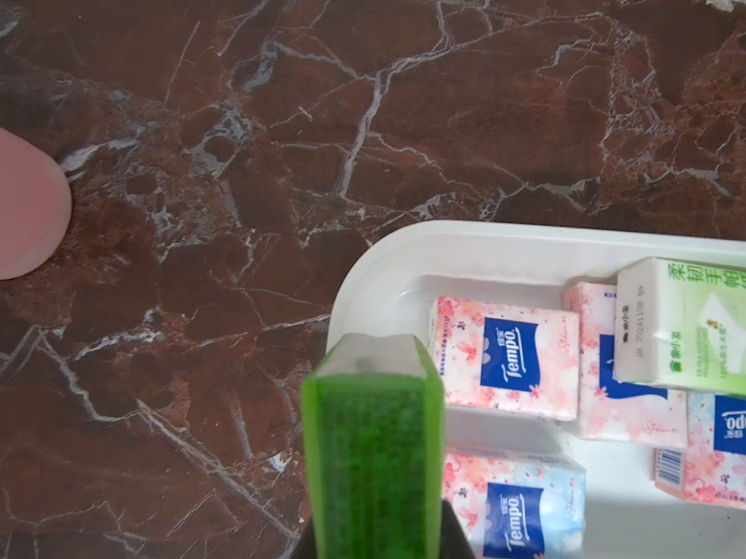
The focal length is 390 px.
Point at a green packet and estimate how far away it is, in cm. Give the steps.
Location: (712, 326)
Edges: (710, 392), (727, 267)
Size in the image = √((727 − 710)² + (392 − 267)²) = 126 px
Actual size ≈ 5.3 cm
Depth = focal length × actual size ÷ size in the image = 390 × 5.3 ÷ 126 = 16.4 cm
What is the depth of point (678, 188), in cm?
23.7
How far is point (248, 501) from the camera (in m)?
0.22
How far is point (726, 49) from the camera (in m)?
0.25
